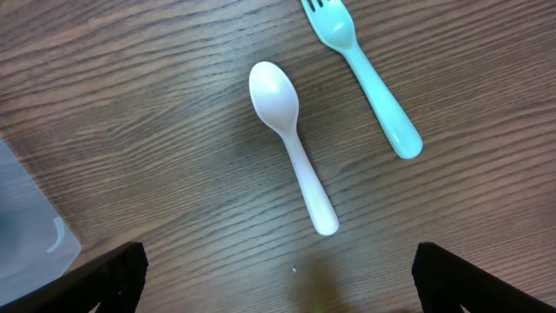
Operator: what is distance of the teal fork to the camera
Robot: roughly 0.190 metres
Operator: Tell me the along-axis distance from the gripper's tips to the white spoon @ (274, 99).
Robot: roughly 0.129 metres
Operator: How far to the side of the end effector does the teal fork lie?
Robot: right: 0.035 metres
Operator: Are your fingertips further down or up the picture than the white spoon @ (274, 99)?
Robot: down
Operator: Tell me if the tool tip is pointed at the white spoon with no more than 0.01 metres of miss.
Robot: no
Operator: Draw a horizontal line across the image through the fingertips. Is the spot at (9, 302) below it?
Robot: yes
